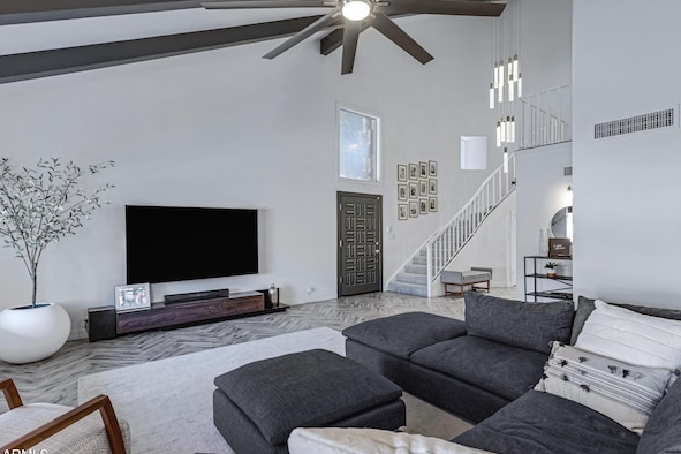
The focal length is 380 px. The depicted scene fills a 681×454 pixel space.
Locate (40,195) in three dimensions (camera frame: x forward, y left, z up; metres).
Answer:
(4.26, 3.35, 0.35)

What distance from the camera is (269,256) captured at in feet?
20.9

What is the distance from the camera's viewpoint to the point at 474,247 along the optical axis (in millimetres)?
8741

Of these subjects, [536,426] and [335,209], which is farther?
[335,209]

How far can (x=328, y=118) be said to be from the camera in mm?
7176

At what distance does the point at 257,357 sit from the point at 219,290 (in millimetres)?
2001

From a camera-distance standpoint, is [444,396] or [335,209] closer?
[444,396]

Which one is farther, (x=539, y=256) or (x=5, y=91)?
(x=539, y=256)

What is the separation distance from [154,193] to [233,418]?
12.9 ft

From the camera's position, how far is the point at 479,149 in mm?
10506

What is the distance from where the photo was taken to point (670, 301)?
124 inches

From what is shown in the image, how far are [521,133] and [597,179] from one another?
3.15m

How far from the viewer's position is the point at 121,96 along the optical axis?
195 inches

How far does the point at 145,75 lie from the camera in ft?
16.9

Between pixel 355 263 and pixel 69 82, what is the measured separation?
523cm

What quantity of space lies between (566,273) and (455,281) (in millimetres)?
2200

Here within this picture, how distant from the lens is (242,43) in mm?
4778

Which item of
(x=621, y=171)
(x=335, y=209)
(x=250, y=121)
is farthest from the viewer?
(x=335, y=209)

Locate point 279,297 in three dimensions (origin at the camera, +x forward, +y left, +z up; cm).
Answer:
(646, 103, -120)

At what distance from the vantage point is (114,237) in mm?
4916

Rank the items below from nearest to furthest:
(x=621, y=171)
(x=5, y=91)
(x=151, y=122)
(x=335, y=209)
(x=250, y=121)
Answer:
(x=621, y=171)
(x=5, y=91)
(x=151, y=122)
(x=250, y=121)
(x=335, y=209)

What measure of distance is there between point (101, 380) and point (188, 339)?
51.0 inches

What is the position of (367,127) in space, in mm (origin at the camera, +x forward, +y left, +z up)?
(7992, -545, 2059)
